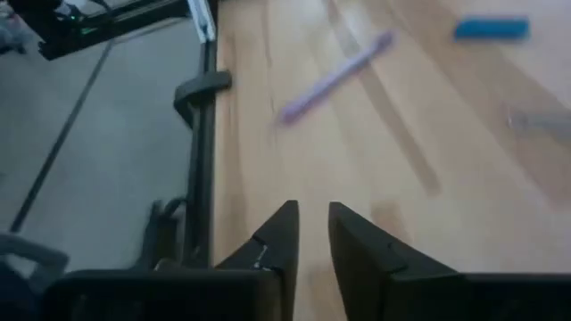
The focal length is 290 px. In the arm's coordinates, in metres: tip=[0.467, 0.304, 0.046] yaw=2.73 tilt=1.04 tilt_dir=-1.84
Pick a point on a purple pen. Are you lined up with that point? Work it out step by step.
Purple pen: at (296, 108)
Going straight down, the gripper lands at: (333, 263)
Gap right in the picture ≈ -0.017 m
Gap up in the picture ≈ 0.124 m
Picture right, in the arm's axes = (cos(yaw), sin(yaw)) = (cos(2.73), sin(2.73)) = (-0.916, 0.400)
Picture up, in the arm's axes = (-sin(yaw), cos(yaw)) = (-0.400, -0.916)
Move = gap right * picture right + gap up * picture up = -0.017 * (-0.916, 0.400) + 0.124 * (-0.400, -0.916) = (-0.034, -0.120) m
Goal = tip + move = (0.467, 0.304) + (-0.034, -0.120) = (0.433, 0.184) m
Distance to move = sqrt((-0.034)^2 + (-0.120)^2) = 0.125 m
Lined up (within 0.02 m)? 0.125 >= 0.02, so no
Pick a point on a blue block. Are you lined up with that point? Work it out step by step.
Blue block: at (475, 28)
Going straight down, the gripper lands at: (333, 263)
Gap right in the picture ≈ 0.135 m
Gap up in the picture ≈ 0.180 m
Picture right, in the arm's axes = (cos(yaw), sin(yaw)) = (cos(2.73), sin(2.73)) = (-0.916, 0.400)
Picture up, in the arm's axes = (-sin(yaw), cos(yaw)) = (-0.400, -0.916)
Move = gap right * picture right + gap up * picture up = 0.135 * (-0.916, 0.400) + 0.180 * (-0.400, -0.916) = (-0.196, -0.111) m
Goal = tip + move = (0.467, 0.304) + (-0.196, -0.111) = (0.271, 0.193) m
Distance to move = sqrt((-0.196)^2 + (-0.111)^2) = 0.225 m
Lined up (within 0.02 m)? 0.225 >= 0.02, so no
